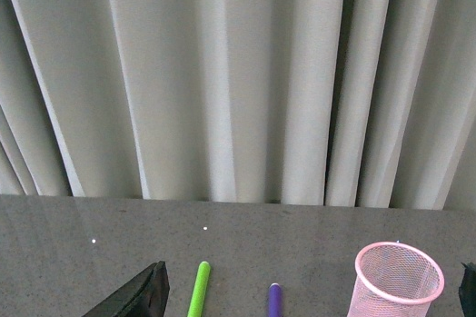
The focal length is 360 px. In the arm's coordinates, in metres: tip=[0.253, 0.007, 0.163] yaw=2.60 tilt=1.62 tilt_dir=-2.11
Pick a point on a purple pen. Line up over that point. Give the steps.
Purple pen: at (274, 293)
Going straight down, the gripper lands: below the picture
Offset right in the picture ≈ -0.005 m
Offset up in the picture ≈ 0.276 m
Picture right, in the arm's axes = (cos(yaw), sin(yaw)) = (cos(2.60), sin(2.60)) = (-0.857, 0.516)
Picture up, in the arm's axes = (-sin(yaw), cos(yaw)) = (-0.516, -0.857)
Move = offset right × picture right + offset up × picture up = -0.005 × (-0.857, 0.516) + 0.276 × (-0.516, -0.857) = (-0.138, -0.239) m
New position = tip + move = (0.253, 0.007) + (-0.138, -0.239) = (0.115, -0.232) m
Length of the move = √((-0.138)² + (-0.239)²) = 0.276 m
Lined up before moving (within 0.02 m)? 0.276 ≥ 0.02, so no
